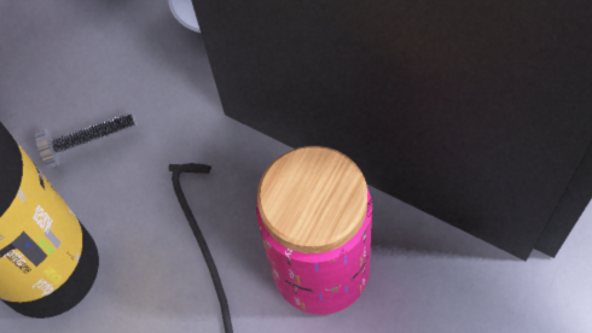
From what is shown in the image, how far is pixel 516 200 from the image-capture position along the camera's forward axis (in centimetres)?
49.5

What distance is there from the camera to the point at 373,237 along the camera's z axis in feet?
1.883

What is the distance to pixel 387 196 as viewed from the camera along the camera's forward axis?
587mm

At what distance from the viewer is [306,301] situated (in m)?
0.522

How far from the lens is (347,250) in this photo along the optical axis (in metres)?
0.454

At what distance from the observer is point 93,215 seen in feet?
1.952

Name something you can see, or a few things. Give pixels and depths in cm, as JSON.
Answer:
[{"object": "jar", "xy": [315, 228], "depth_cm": 44.0}, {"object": "bolt", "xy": [79, 138], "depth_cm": 60.3}]

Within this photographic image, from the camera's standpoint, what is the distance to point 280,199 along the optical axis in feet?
1.473
